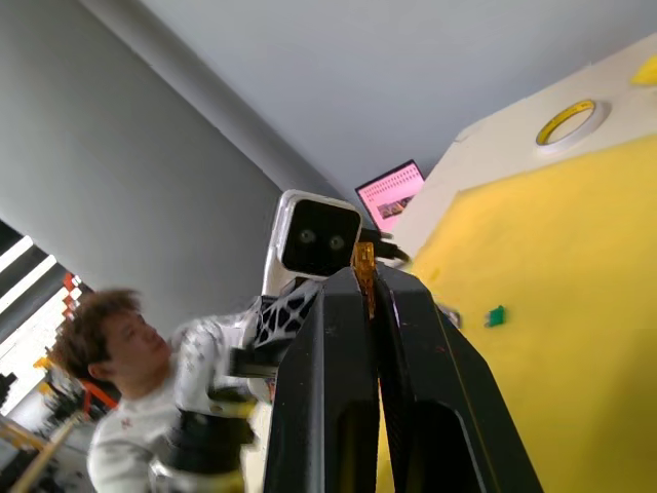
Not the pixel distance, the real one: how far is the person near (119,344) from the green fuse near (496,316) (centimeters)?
80.2
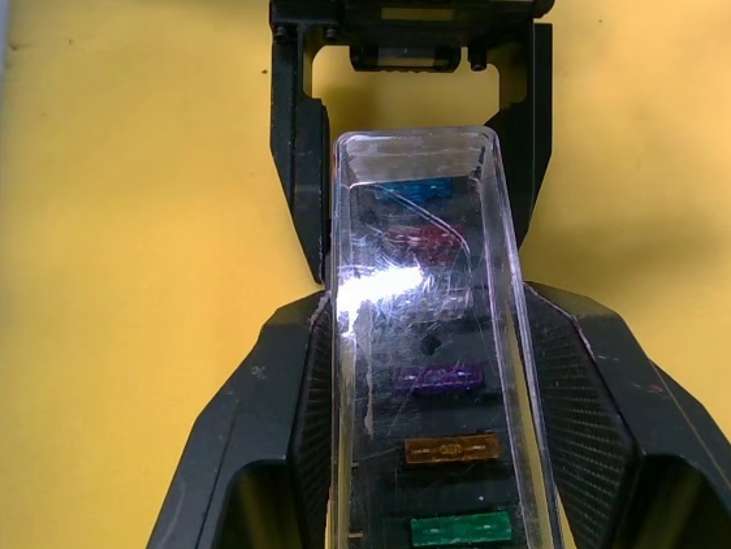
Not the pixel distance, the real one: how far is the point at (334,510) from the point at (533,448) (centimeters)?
3.6
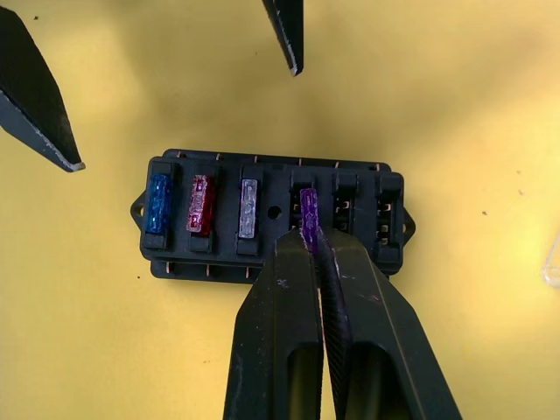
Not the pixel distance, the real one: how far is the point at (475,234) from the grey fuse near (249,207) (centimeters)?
9.6
